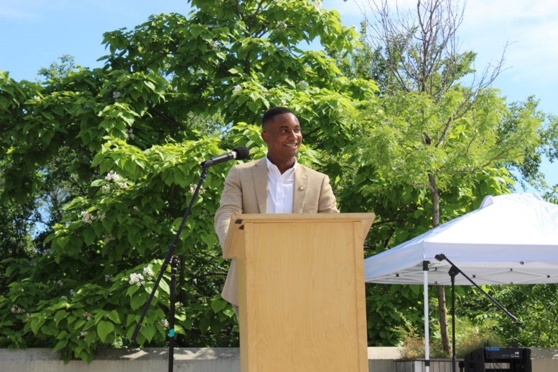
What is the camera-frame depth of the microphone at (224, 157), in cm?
473.8
